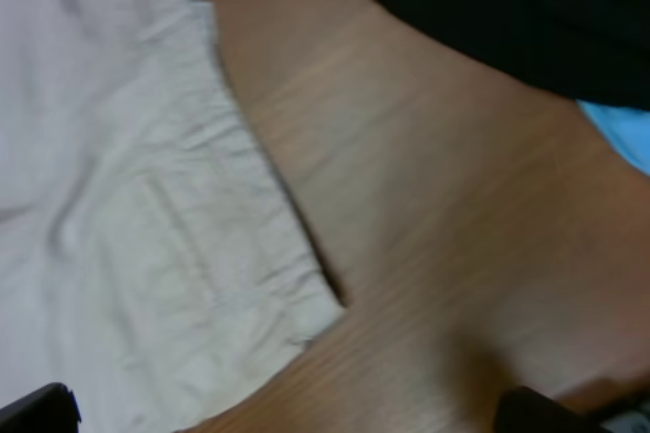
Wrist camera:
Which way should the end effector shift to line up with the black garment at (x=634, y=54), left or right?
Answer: The answer is right.
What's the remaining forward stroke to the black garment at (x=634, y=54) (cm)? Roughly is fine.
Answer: 26 centimeters or so.
